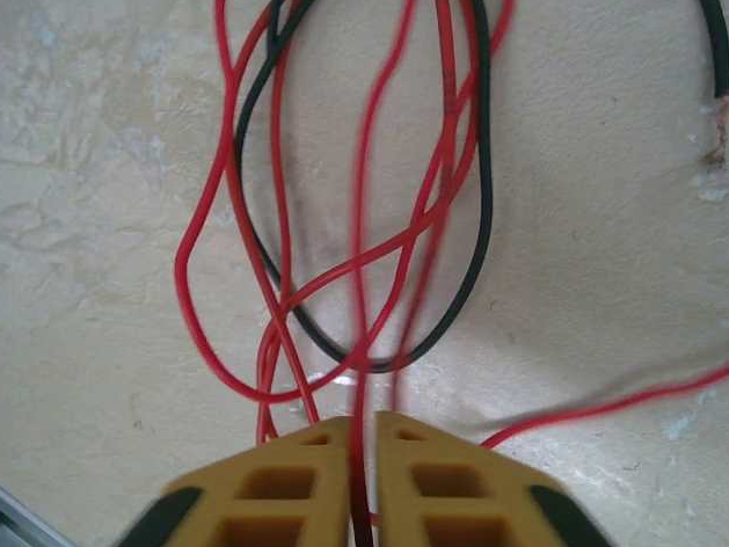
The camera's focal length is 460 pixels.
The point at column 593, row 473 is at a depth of 5.2 inches.
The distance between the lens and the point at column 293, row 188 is 5.9 inches.
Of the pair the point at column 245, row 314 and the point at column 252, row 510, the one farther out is the point at column 245, row 314.
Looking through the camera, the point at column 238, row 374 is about 6.6 inches away.
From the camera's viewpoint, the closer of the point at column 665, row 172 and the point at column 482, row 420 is the point at column 665, row 172.
